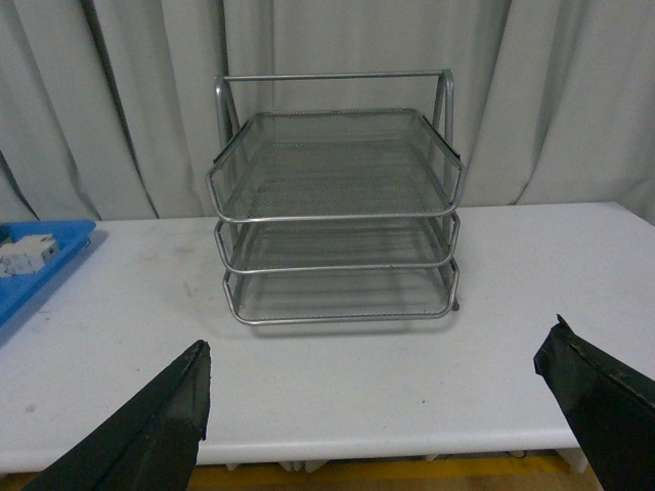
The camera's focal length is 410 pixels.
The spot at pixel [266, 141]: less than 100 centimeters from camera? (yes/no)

yes

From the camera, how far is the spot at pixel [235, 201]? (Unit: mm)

464

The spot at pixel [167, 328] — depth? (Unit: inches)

19.6

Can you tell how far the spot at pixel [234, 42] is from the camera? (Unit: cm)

58.4

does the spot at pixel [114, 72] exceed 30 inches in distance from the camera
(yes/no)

no

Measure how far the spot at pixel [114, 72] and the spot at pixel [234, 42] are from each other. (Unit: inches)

7.3

